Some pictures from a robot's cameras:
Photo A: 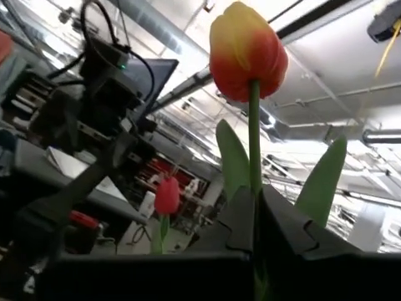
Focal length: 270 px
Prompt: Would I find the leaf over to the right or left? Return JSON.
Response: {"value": "right"}

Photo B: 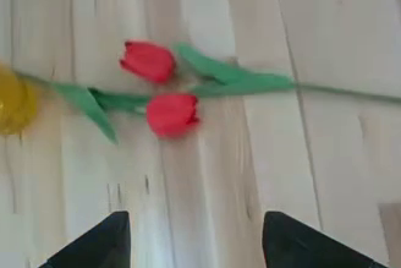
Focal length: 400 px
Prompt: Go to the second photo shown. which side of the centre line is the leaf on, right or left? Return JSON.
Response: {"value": "left"}

